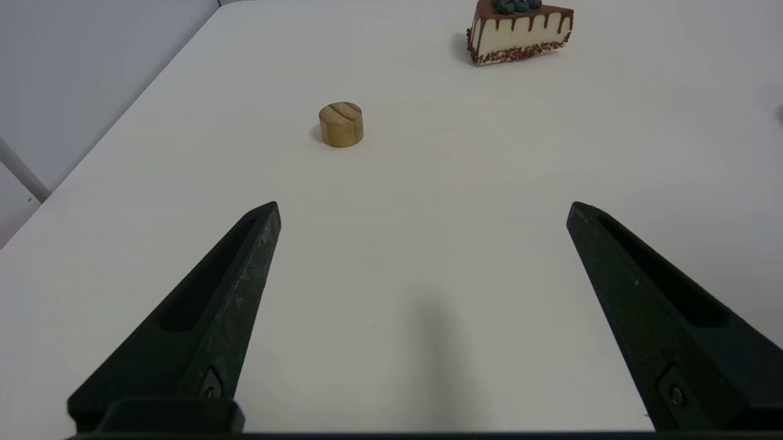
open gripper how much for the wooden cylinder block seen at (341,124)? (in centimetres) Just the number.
3
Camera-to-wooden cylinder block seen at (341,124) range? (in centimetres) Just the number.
28
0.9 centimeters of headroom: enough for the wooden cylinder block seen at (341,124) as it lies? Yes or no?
No.
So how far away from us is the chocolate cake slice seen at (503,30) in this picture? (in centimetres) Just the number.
36
